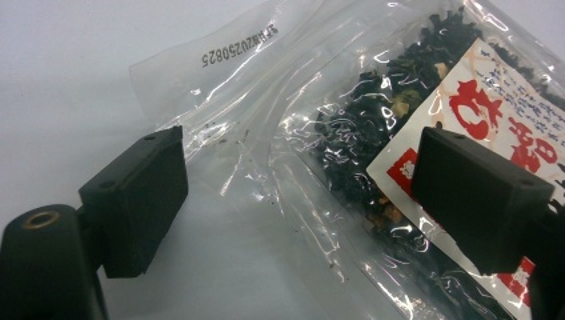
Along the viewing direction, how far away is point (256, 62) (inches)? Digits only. 4.4
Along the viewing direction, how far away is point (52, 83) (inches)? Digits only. 3.7
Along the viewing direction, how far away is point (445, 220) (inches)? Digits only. 3.1
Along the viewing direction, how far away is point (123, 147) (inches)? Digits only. 3.6
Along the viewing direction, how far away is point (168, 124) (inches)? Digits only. 3.8
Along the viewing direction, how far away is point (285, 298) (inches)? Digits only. 3.6
